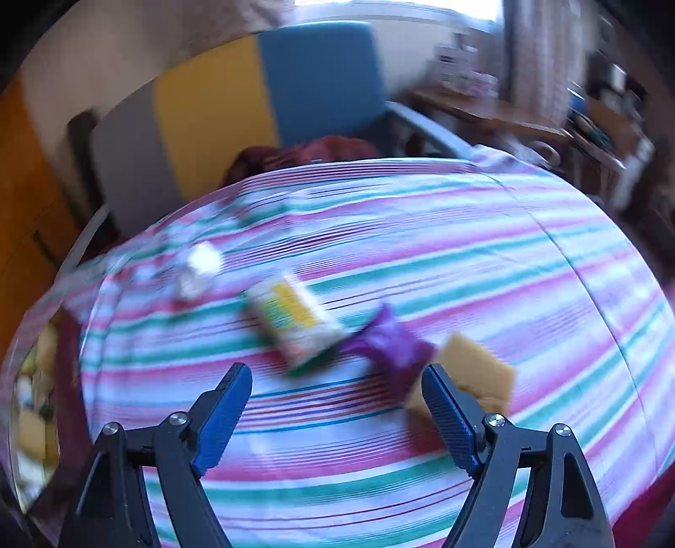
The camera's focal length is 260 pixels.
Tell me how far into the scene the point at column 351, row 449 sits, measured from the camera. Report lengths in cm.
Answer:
16.0
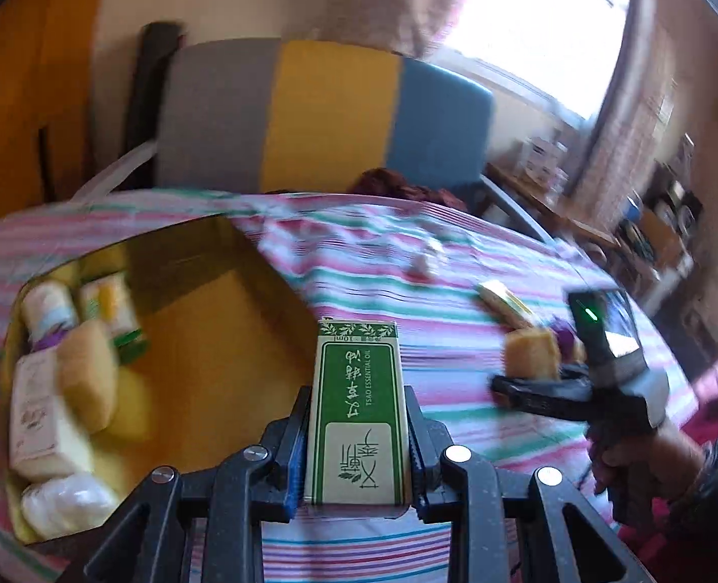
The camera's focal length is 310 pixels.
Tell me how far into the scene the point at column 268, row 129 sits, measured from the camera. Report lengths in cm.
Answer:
83.1
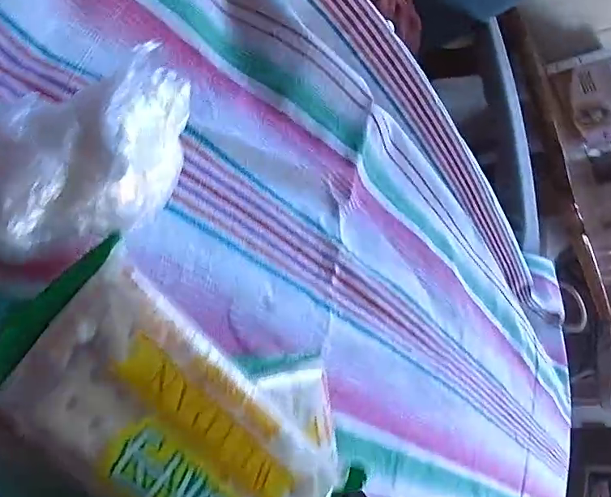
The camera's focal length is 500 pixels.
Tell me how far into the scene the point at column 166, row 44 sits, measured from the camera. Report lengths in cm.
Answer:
17.1
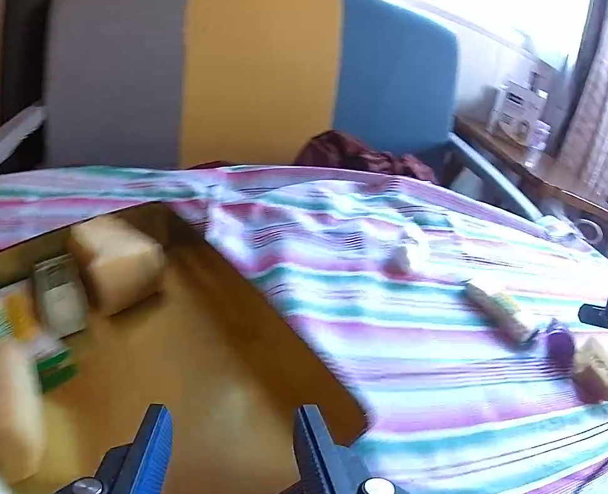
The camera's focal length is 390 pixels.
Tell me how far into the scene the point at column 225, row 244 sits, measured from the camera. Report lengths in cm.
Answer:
38.4
